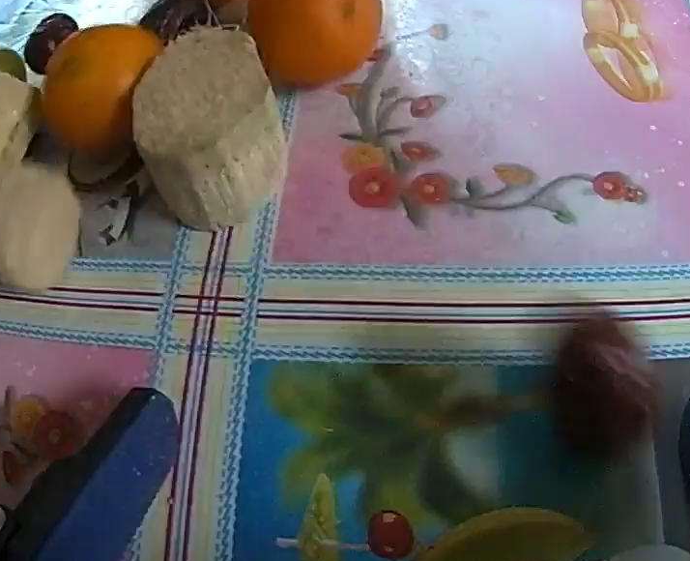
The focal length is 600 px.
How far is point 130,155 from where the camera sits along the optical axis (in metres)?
0.15

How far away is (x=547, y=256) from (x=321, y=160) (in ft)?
0.20

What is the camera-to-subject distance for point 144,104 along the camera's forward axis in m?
0.12

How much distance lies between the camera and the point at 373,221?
0.14 metres

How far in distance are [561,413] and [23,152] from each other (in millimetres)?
148

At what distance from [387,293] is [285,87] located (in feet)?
0.23

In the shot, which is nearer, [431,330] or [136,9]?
[431,330]

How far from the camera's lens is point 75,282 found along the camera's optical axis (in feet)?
0.45

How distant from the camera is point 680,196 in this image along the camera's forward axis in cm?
12.9

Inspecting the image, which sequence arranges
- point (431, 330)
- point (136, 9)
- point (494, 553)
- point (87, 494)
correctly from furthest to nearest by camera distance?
point (136, 9) > point (431, 330) > point (494, 553) > point (87, 494)

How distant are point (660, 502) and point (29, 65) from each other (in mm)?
206

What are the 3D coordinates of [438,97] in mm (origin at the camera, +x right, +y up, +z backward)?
(24, 49, -152)

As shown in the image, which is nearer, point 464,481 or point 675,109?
point 464,481

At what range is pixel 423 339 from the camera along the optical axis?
12.1 centimetres

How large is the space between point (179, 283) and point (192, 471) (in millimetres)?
43

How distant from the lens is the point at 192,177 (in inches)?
4.82

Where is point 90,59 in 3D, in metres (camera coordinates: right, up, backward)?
(-0.064, 0.052, -0.129)

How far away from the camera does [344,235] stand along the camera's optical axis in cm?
13.5

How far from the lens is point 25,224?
122mm

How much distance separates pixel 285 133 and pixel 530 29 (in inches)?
3.18

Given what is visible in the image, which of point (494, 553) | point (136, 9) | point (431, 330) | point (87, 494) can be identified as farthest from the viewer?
point (136, 9)

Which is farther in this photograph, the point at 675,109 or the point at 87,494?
the point at 675,109

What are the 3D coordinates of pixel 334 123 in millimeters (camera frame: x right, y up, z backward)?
(-3, 41, -151)
